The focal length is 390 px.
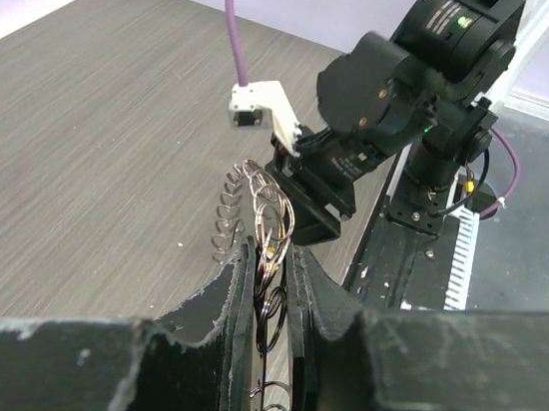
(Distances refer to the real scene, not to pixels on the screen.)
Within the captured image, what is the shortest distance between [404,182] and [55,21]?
0.697 metres

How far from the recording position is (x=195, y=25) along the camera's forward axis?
0.768 metres

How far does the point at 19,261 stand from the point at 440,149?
501 mm

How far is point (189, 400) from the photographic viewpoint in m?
0.046

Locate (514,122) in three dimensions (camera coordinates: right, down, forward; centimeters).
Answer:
(41.2, -14.3, 66.0)

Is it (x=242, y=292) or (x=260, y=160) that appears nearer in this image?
(x=242, y=292)

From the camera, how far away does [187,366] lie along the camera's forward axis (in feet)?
0.144

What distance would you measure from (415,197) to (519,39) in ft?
0.700

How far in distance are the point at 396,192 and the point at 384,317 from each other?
518mm

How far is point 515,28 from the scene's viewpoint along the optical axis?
11.20 inches

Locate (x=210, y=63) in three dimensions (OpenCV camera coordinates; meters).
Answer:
(-0.114, -0.251, 0.693)

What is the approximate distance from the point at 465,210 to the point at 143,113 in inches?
19.27

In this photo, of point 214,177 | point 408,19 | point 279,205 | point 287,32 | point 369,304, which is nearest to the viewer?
point 279,205

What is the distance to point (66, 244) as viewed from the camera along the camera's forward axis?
1.471 feet

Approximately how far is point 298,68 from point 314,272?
2.151ft

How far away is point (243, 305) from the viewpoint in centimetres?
9.1

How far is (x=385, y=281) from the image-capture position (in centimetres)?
45.2

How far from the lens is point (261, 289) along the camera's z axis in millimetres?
119

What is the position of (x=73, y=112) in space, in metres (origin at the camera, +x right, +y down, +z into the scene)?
(-0.300, -0.139, 0.585)

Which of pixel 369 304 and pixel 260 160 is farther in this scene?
pixel 260 160

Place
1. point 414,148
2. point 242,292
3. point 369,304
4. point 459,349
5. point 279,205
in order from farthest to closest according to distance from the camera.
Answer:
point 414,148 → point 369,304 → point 279,205 → point 242,292 → point 459,349

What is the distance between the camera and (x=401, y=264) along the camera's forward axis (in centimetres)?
46.9

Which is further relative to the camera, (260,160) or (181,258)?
(260,160)
